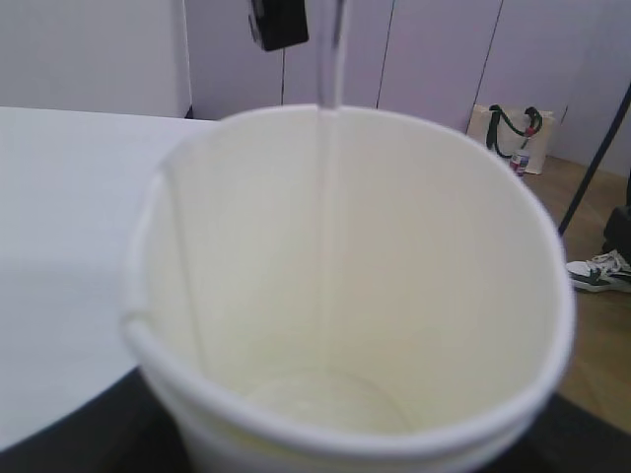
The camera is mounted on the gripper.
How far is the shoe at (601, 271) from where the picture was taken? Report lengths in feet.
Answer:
5 feet
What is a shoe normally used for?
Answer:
It is worn to protect and cushion the foot while walking.
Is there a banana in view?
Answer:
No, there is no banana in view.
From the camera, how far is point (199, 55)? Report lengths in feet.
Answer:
5 feet
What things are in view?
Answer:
A large white cup-like container, a white tabletop, a bag, a shoe and a wooden-coloured floor.
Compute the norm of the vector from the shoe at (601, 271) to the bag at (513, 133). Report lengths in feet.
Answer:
2 feet
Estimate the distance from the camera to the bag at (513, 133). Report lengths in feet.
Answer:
6 feet
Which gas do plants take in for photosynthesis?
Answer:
Carbon dioxide
